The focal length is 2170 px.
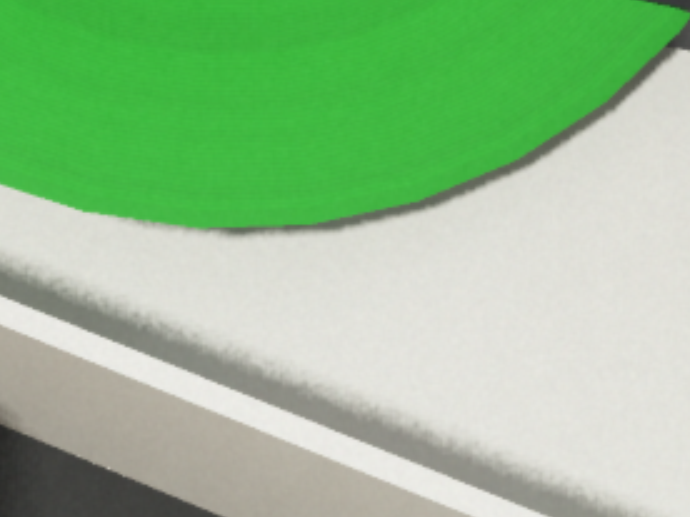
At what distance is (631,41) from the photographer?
403mm

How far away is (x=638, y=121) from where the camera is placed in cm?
41.5

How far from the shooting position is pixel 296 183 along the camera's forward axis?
0.388m

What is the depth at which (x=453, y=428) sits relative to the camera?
0.395m
